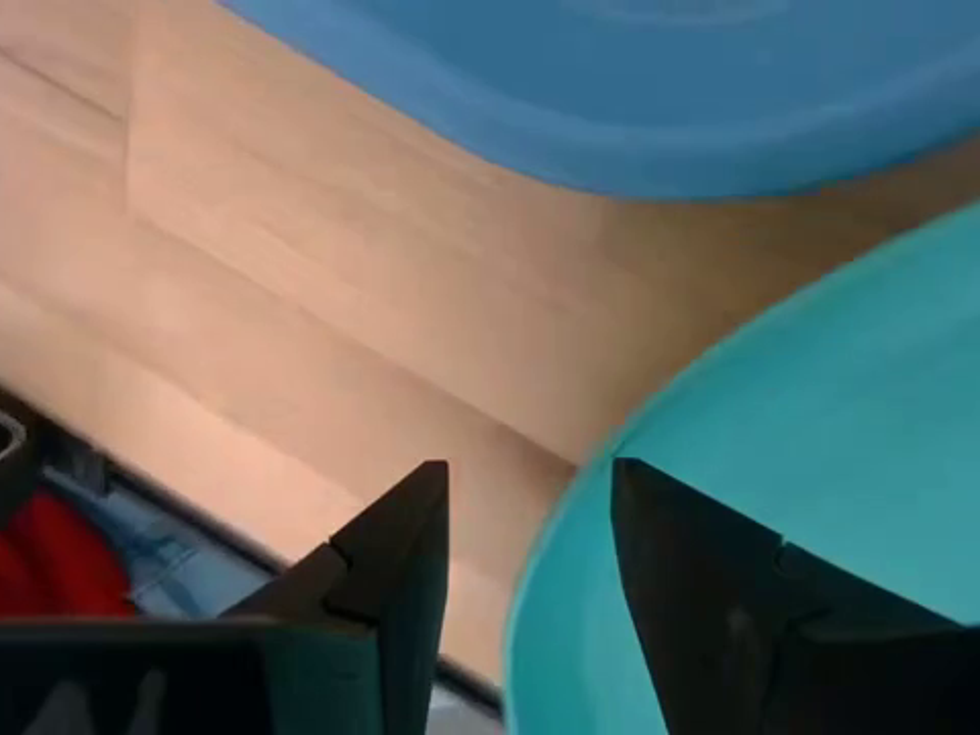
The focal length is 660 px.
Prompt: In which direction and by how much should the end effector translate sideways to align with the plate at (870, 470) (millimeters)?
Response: 62 mm to the right

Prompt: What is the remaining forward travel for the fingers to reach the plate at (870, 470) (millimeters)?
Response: 8 mm

